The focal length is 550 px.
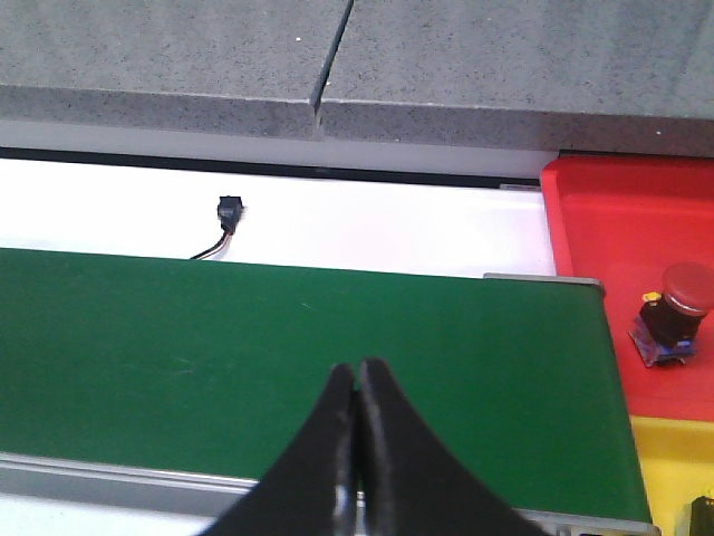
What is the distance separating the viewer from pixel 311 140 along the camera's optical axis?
51.9 cm

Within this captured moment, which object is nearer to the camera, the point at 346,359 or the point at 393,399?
the point at 393,399

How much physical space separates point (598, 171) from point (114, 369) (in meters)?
0.43

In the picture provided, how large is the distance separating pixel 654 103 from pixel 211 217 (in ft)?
1.31

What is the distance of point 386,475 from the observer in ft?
0.24

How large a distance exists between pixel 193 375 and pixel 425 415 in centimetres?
14.0

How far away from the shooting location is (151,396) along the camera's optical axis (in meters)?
0.33

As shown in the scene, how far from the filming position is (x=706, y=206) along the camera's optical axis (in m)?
0.50

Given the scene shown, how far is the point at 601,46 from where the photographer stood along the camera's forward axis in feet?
1.72

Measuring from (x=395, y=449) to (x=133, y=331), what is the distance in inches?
12.38

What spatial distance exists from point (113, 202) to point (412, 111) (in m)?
0.30

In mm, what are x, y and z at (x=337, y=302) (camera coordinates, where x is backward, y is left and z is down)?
(-364, 11, 31)

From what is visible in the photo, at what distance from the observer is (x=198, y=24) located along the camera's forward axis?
1.917ft

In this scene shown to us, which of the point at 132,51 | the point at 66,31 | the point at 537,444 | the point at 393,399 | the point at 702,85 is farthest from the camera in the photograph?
the point at 66,31

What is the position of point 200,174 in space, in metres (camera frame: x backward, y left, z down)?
(-0.568, 0.158, -0.083)

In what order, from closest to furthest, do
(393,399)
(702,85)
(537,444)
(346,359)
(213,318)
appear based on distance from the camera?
(393,399), (537,444), (346,359), (213,318), (702,85)

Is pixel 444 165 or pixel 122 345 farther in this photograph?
pixel 444 165

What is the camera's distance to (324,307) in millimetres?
362

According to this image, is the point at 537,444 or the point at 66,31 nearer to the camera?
the point at 537,444

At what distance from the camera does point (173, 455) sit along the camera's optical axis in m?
0.30

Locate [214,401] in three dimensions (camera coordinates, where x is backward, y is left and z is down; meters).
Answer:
(-0.322, 0.081, 0.085)

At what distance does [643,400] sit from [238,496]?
0.26 meters

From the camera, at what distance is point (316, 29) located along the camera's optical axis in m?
0.57
